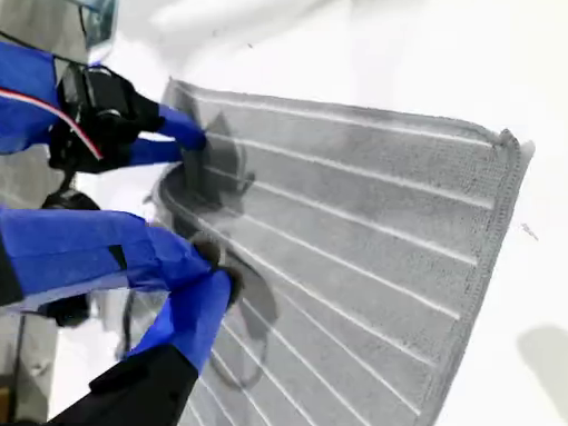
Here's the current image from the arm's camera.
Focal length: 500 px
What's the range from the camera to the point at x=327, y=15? 0.261 m or so.
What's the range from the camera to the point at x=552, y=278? 0.186 m or so.
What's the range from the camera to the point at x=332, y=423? 0.255 m or so.
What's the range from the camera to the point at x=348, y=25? 0.252 m or so.
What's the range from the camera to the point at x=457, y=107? 0.209 m or so.
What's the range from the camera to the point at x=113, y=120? 0.279 m or so.
